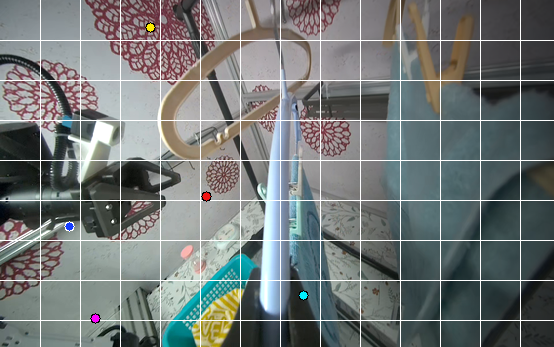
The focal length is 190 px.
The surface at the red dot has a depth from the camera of 87.7 cm.
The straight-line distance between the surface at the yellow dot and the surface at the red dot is 60.7 cm.
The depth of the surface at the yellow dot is 62.9 cm.
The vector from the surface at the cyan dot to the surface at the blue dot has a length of 82.7 cm.
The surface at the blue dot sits 58.8 cm from the camera.
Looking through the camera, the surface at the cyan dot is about 7.5 cm away.
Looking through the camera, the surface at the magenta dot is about 67.8 cm away.
